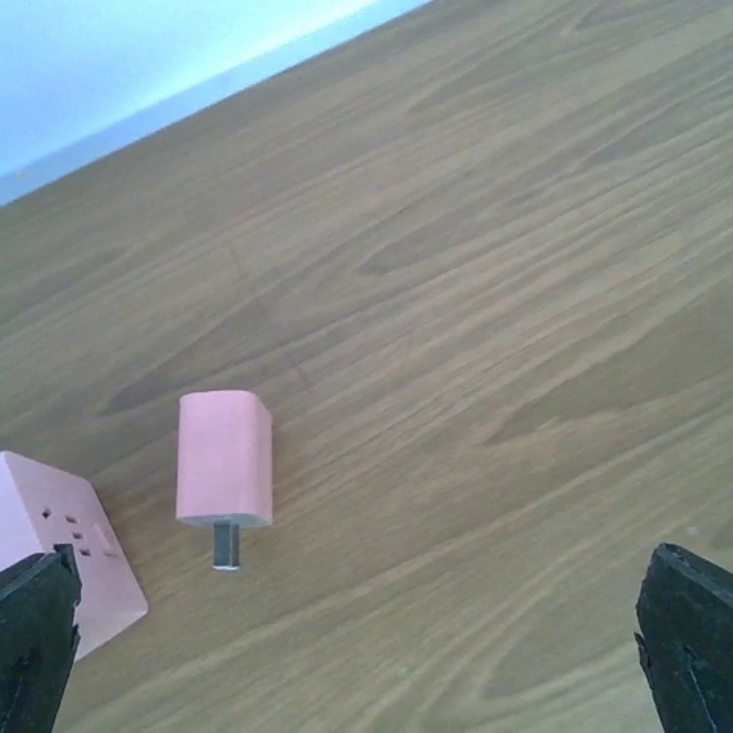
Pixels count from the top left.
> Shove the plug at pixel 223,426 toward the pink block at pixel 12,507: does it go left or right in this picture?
Left.
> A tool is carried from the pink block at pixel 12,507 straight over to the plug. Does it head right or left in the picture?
Right.
